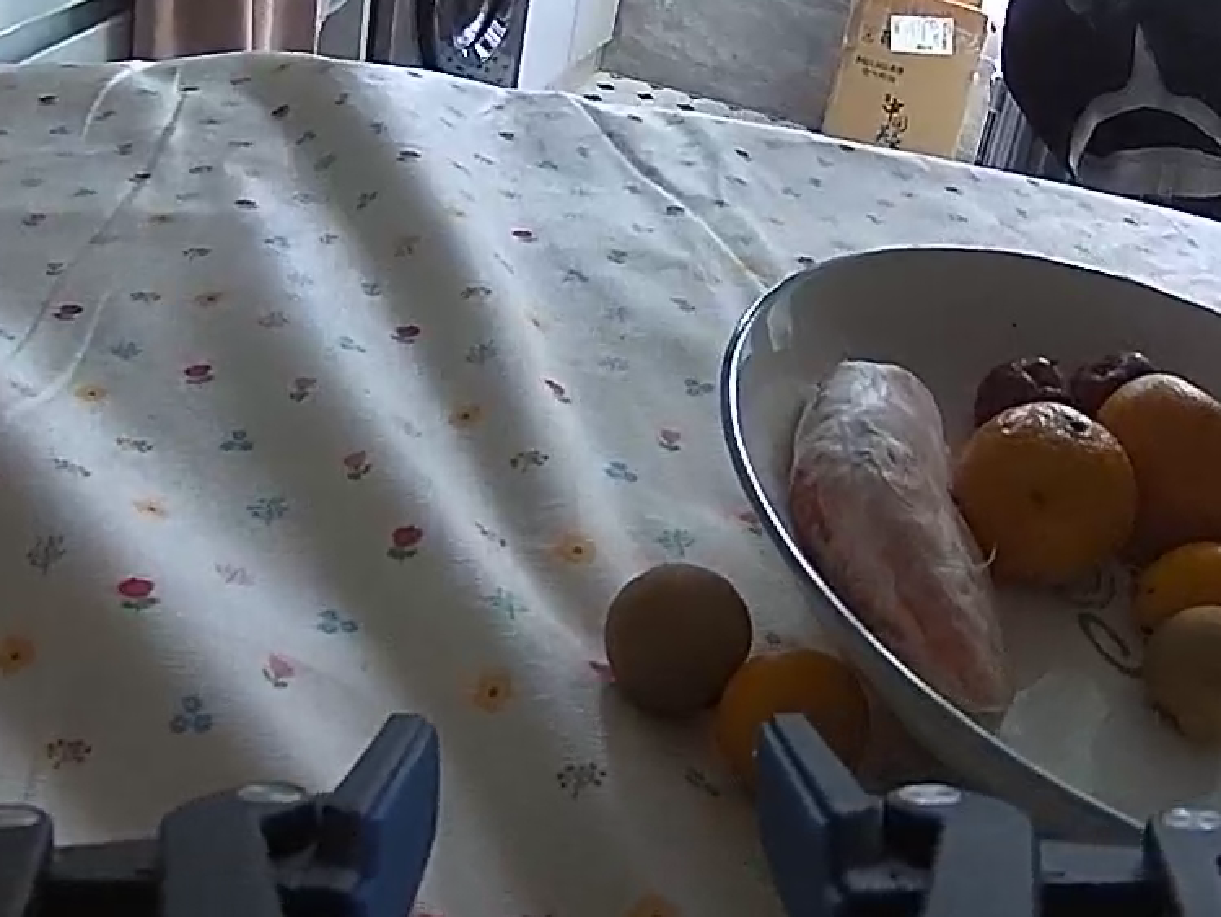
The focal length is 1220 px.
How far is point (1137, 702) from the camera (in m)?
0.223
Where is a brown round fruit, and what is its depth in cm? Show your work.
Pixel: (678, 627)
Opposite edges: (629, 698), (720, 574)
Size in the image = √((720 - 629)² + (698 - 574)²) = 154 px
True size ≈ 2.6 cm
Depth = focal length × true size / size in the image = 1220 × 2.6 / 154 = 20.6 cm
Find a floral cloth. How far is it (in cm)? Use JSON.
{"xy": [90, 443], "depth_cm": 23.5}
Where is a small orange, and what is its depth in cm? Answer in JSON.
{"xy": [1039, 479], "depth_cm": 23.4}
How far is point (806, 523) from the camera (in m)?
0.222
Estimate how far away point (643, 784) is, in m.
0.191
